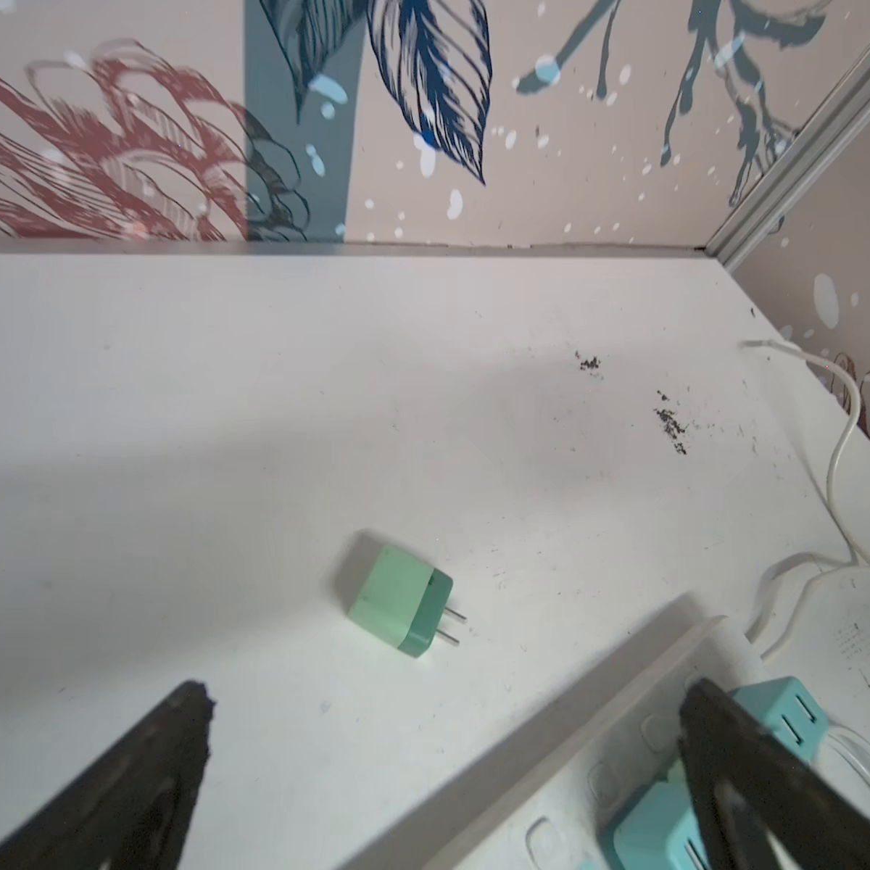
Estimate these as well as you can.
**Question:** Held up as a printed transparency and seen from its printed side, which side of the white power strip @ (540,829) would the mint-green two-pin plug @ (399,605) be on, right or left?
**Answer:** left

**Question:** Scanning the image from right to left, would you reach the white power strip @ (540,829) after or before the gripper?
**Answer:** before

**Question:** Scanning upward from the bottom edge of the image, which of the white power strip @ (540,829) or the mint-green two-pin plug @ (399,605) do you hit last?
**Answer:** the mint-green two-pin plug

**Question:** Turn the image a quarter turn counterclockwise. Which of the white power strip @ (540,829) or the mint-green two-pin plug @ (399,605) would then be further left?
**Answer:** the mint-green two-pin plug

